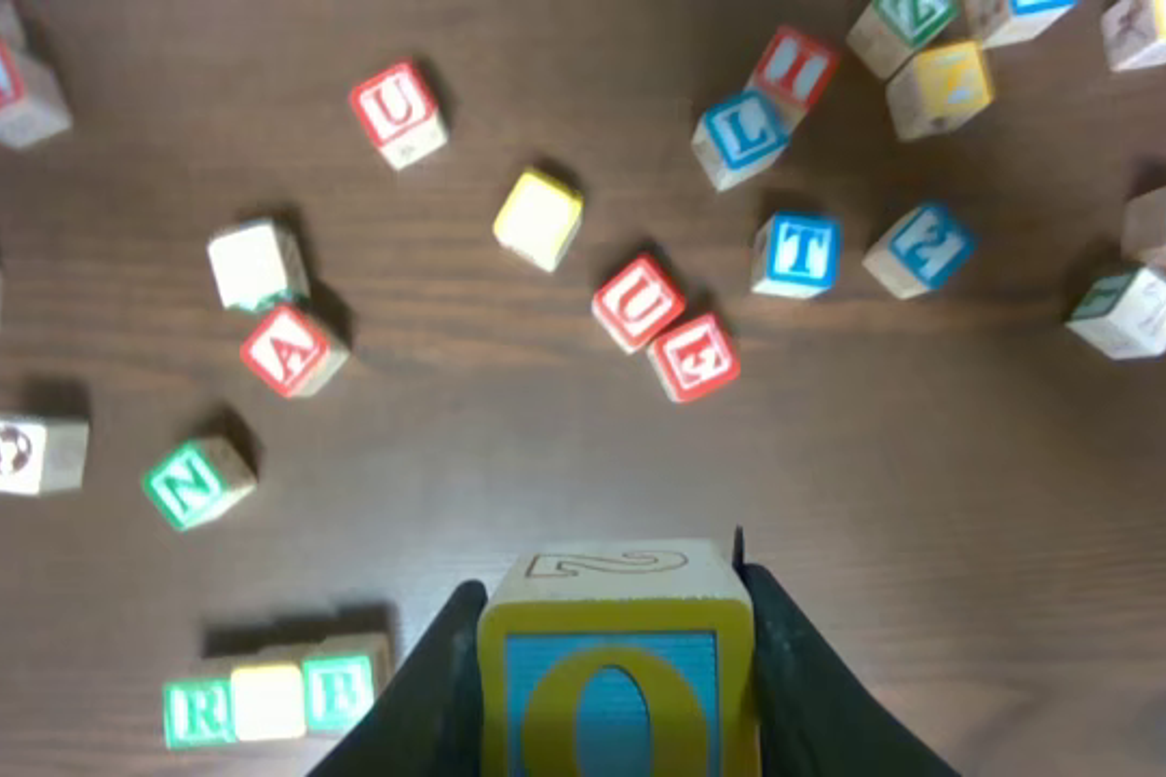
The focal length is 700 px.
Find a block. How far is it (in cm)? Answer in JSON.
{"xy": [394, 100], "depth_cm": 31.1}
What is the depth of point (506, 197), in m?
0.340
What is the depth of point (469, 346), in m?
0.338
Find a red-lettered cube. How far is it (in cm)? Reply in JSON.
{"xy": [638, 303], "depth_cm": 31.0}
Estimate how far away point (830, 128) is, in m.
0.344
